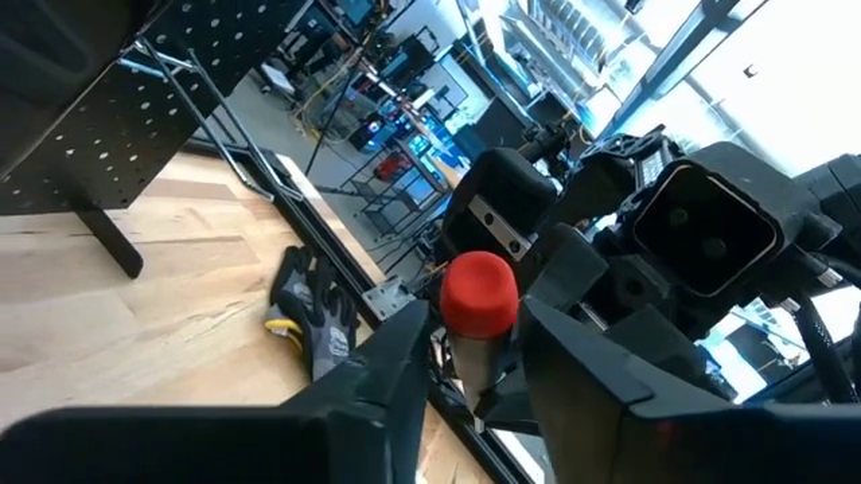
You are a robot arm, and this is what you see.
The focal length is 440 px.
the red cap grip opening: 0.013 m
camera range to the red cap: 0.073 m
